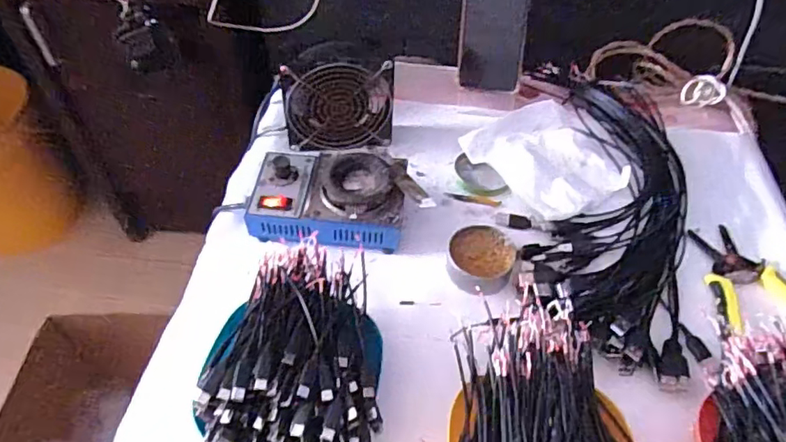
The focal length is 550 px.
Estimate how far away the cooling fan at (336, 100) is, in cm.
61.3
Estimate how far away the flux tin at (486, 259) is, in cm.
52.8
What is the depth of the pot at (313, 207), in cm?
55.4
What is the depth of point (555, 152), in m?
0.605
